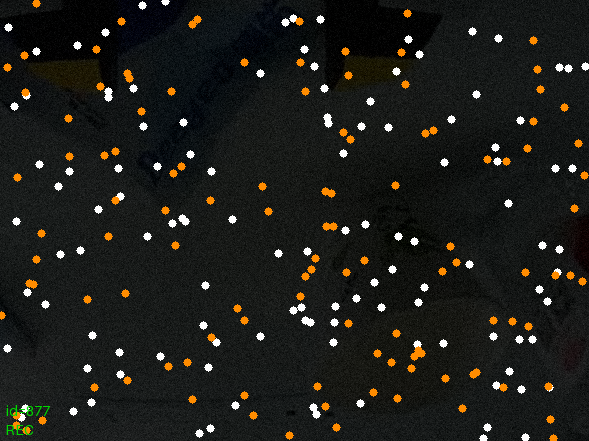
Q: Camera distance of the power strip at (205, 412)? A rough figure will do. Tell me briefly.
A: The camera is 27cm from the power strip at (205, 412).
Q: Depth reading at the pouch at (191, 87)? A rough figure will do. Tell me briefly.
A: Approximately 12cm.
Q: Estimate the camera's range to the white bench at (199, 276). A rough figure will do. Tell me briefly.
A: It's 19cm away.
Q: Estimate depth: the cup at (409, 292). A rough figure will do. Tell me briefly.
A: Estimated at 10cm.
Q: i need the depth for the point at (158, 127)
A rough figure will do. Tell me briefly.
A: 13cm from the camera.
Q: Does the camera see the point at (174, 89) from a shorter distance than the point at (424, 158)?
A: yep
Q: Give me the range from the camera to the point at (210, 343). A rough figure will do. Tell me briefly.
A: 22cm.
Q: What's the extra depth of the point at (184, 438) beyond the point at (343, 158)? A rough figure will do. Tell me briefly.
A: 15cm.
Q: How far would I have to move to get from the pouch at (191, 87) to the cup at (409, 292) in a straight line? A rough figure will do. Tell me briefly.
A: ~10cm
